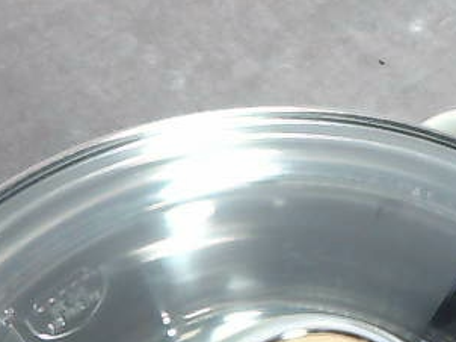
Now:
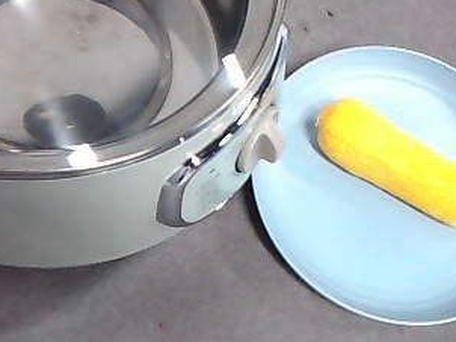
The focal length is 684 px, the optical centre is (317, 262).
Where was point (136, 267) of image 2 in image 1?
out of view
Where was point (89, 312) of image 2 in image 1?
out of view
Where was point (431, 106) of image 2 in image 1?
out of view
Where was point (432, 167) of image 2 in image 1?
out of view
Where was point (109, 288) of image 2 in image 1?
out of view
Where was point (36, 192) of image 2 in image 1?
out of view
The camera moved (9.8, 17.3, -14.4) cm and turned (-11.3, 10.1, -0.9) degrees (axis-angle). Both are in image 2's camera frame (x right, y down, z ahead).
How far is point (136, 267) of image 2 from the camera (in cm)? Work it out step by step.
Match in image 1: out of view, so can't triangulate
Estimated depth ≈ 41.4 cm
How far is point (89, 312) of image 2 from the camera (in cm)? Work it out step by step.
Match in image 1: out of view, so can't triangulate
Estimated depth ≈ 40.0 cm
